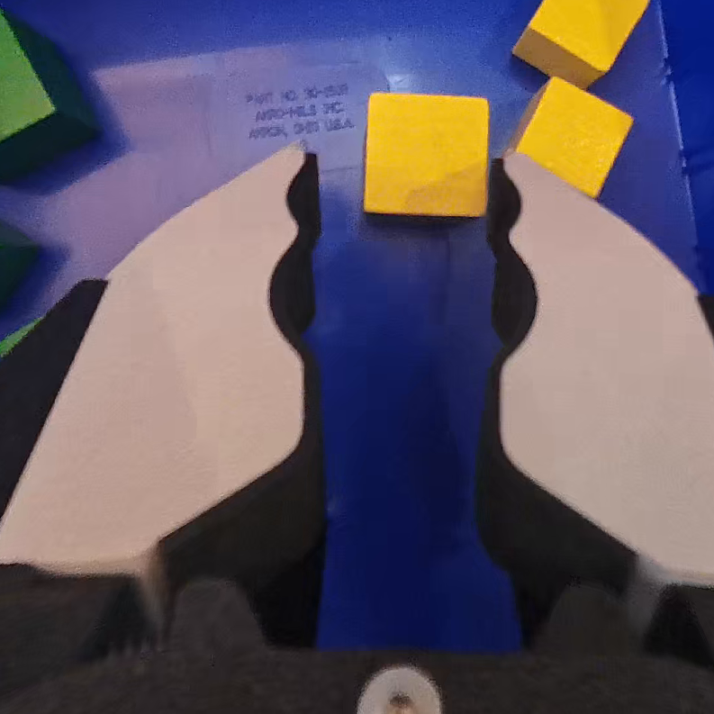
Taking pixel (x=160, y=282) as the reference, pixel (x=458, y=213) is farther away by 50 millimeters.
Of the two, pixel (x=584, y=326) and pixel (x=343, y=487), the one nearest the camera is pixel (x=584, y=326).
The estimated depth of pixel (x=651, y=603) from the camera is 67 millimeters.
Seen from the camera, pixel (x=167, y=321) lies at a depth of 89 millimeters.
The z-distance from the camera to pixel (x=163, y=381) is 82 millimeters.
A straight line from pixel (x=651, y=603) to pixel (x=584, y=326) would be 32 millimeters long.
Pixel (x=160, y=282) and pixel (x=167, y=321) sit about 8 millimeters from each other.
